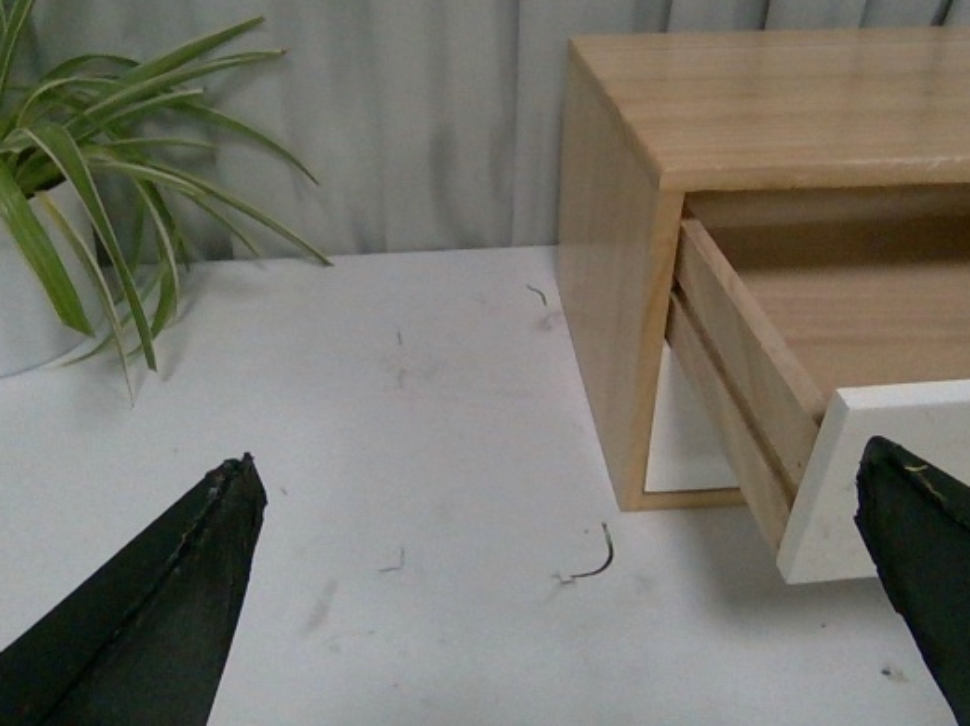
How far to the side of the end effector does the small curled scrap at (x=587, y=564) lie?
right 5.3 cm
Approach-axis distance from fingertips to the small curled scrap at (x=587, y=564), please.
around 18.9 cm
